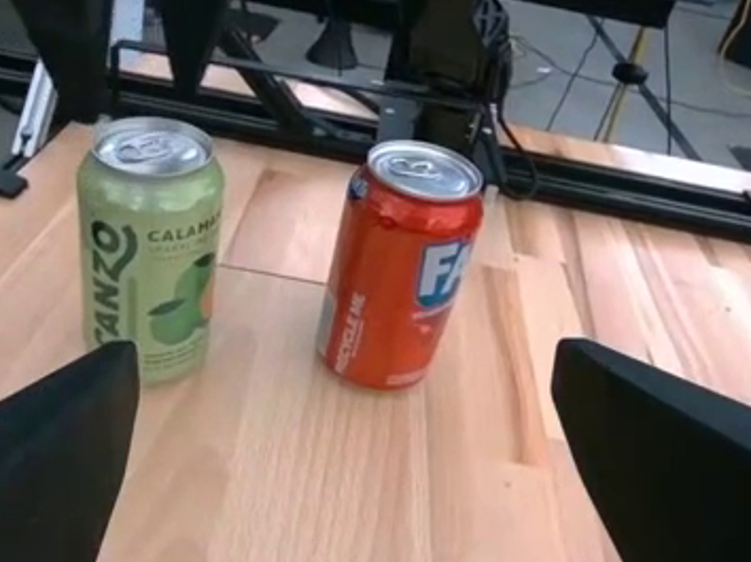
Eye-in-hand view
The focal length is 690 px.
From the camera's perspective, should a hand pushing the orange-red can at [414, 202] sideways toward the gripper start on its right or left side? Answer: Right
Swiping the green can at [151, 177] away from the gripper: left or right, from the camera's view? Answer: Left
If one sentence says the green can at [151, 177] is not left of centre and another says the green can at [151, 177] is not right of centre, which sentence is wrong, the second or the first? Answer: The first
